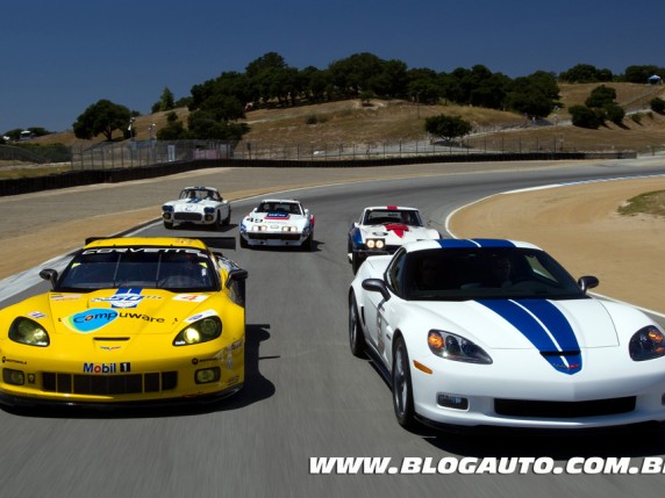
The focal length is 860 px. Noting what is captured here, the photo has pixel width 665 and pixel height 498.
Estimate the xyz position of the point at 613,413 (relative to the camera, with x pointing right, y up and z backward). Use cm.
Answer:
(172, -101, -526)

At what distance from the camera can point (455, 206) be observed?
37319 mm

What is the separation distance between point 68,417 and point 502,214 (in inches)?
1132

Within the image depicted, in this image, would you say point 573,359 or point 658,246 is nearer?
point 573,359

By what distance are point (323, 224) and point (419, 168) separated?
1438 inches

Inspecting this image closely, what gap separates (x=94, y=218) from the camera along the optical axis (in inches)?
1139

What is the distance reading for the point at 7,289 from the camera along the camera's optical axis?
1360cm

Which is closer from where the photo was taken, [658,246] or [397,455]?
[397,455]

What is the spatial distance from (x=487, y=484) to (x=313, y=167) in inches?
2324

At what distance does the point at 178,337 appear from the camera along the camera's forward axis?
6.36 meters

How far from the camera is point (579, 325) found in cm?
579

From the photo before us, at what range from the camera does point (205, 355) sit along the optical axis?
630 cm

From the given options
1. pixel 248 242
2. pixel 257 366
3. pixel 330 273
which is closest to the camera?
pixel 257 366

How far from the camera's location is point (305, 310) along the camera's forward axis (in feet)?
38.4

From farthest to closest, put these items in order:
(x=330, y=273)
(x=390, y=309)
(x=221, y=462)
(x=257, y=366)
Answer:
(x=330, y=273) > (x=257, y=366) > (x=390, y=309) > (x=221, y=462)

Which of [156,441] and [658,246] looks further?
[658,246]

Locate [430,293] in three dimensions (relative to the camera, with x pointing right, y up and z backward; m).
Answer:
(0.77, -0.35, -6.77)

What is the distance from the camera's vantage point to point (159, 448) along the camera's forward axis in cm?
557

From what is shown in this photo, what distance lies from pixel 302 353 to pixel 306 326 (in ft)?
5.37

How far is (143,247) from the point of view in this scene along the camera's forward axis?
8110 mm

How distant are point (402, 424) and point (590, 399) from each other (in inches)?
54.0

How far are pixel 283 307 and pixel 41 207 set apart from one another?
23.9 metres

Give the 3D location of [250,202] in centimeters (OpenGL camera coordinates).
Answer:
(-363, 206, -3811)
